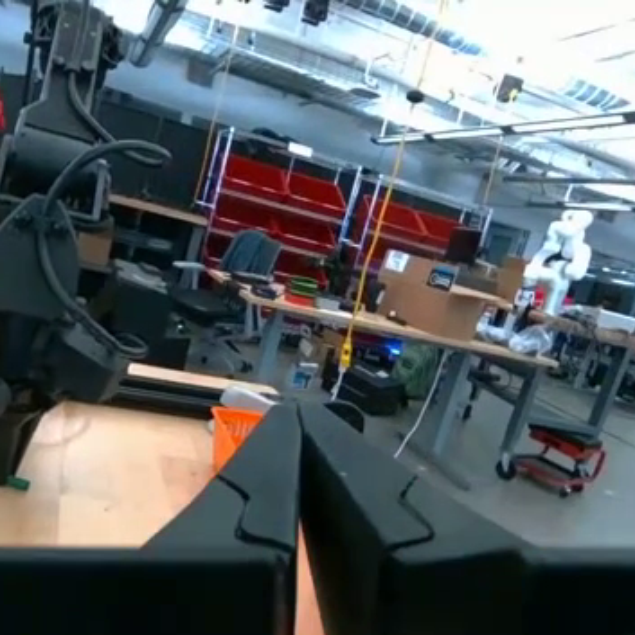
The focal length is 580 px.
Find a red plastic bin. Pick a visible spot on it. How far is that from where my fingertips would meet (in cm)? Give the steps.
Where the fingertips would meet: pixel (293, 426), depth ~ 10.9 cm
Red plastic bin: pixel (315, 195), depth ~ 471.1 cm
Ahead = object depth - fingertip depth = 471.1 - 10.9 = 460.2 cm
Right of the fingertips ~ 62.4 cm
Down from the fingertips ~ -108.6 cm
Straight-line distance = sqrt(ahead**2 + right**2 + down**2) = sqrt(460.2**2 + 62.4**2 + (-108.6)**2) = 476.9 cm
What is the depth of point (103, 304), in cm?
281.1
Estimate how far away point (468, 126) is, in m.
5.218
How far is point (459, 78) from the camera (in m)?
5.052
